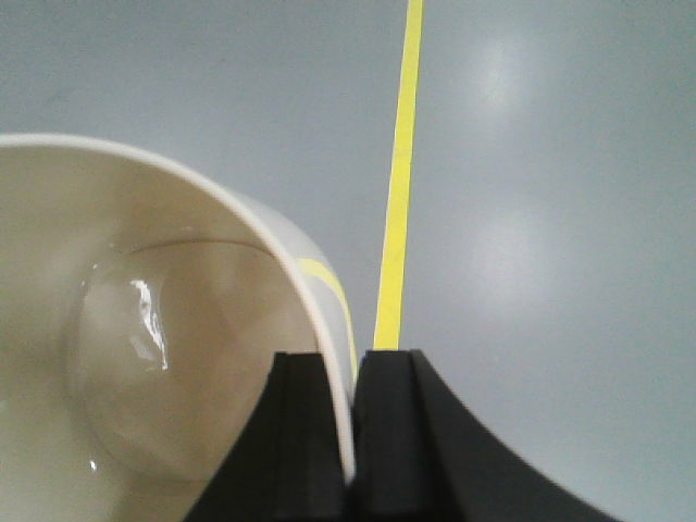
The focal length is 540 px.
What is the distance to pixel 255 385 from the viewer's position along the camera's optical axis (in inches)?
7.73

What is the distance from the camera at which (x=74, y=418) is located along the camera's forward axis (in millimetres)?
190

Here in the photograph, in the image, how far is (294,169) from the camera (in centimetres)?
141.8

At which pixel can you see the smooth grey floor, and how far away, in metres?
(566, 163), 1.407 metres

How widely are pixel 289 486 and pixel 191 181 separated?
8.0 cm

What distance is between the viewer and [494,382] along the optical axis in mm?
1157

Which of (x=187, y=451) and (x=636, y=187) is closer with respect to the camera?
(x=187, y=451)

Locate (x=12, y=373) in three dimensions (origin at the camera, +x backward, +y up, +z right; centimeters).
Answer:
(-17.5, -4.2, -10.8)

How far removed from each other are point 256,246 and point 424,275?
42.37 inches

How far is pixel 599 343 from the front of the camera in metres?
1.20

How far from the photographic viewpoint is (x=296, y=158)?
4.696 feet

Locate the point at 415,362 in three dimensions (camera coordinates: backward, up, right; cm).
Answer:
(-10.9, -2.4, 1.4)

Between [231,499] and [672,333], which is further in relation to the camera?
[672,333]

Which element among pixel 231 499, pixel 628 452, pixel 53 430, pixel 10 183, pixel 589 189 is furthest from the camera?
pixel 589 189

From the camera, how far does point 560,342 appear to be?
1196 millimetres

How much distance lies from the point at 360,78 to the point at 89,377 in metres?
1.56

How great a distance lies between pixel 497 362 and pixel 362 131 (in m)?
0.70

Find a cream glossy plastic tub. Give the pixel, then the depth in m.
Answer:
(143, 360), 0.199 m

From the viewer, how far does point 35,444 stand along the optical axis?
0.583 feet
